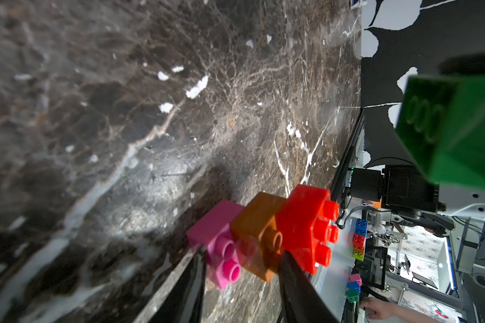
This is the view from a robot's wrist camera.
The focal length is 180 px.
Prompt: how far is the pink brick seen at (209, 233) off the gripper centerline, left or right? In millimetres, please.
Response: 15 millimetres left

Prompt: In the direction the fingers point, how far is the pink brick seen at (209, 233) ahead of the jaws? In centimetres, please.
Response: 0.5 centimetres

